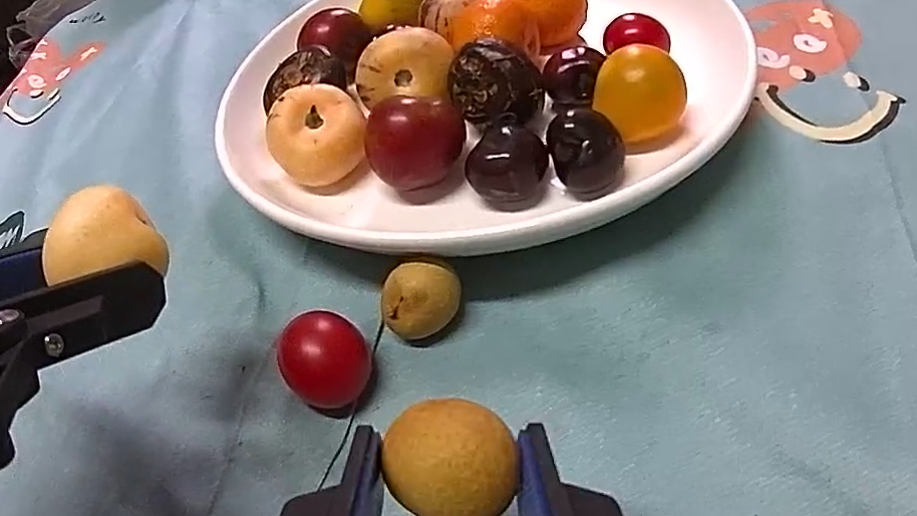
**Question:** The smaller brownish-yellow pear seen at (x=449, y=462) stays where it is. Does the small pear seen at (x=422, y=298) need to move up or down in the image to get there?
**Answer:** Down.

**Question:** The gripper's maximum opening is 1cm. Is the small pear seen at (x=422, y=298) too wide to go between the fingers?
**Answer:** Yes.

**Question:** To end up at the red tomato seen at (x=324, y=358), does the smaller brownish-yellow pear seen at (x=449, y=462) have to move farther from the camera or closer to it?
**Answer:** Farther.

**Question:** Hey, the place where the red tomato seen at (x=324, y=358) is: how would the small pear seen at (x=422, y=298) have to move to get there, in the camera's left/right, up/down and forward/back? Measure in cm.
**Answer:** Left: 3.1cm, down: 1.9cm and back: 1.2cm.

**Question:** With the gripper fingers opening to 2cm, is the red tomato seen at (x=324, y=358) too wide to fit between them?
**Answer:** Yes.

